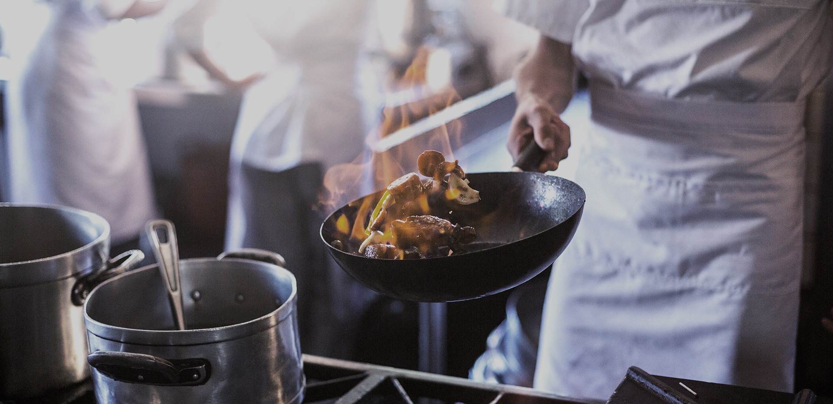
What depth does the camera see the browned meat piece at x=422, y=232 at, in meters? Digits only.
0.972
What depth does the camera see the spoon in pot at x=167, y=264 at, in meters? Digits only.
1.003
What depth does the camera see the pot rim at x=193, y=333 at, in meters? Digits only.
0.861
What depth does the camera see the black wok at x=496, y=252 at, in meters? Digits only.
0.891
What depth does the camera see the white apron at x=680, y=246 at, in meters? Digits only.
1.365
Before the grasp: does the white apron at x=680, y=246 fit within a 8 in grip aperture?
no
